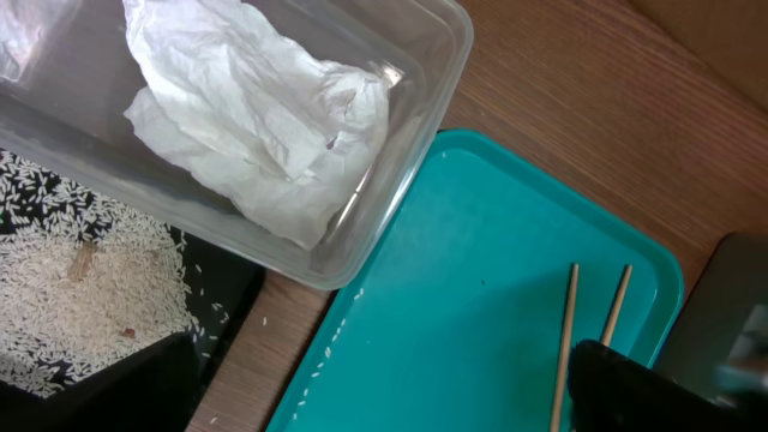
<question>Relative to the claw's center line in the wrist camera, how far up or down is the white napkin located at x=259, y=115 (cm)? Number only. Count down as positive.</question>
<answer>-2.1</answer>
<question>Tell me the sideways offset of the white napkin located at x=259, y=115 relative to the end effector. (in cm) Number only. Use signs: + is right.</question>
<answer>-8.0</answer>
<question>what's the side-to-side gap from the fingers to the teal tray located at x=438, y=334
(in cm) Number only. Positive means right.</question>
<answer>4.7</answer>
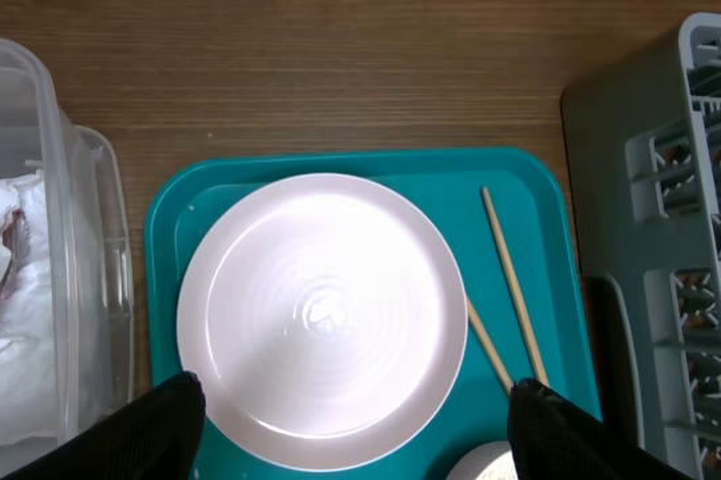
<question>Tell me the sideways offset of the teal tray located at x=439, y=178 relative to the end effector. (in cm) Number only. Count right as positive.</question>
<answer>6.2</answer>
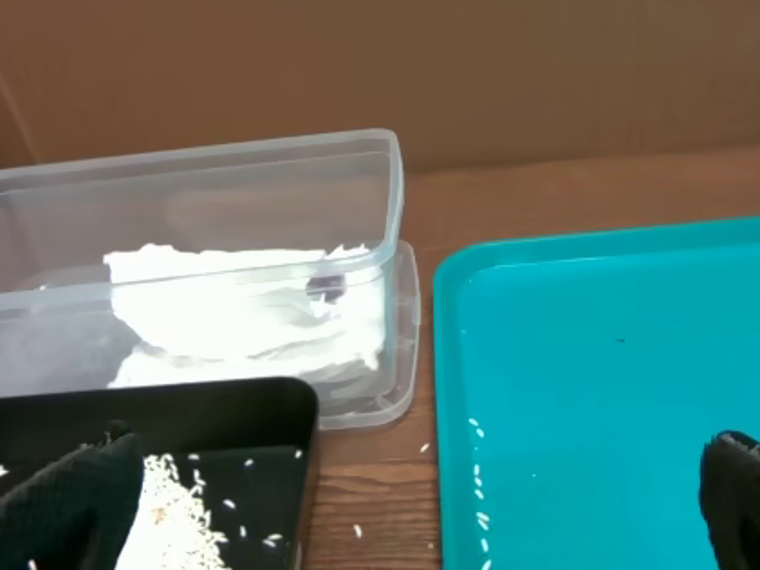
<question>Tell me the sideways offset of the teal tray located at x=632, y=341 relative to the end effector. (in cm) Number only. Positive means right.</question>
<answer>12.7</answer>
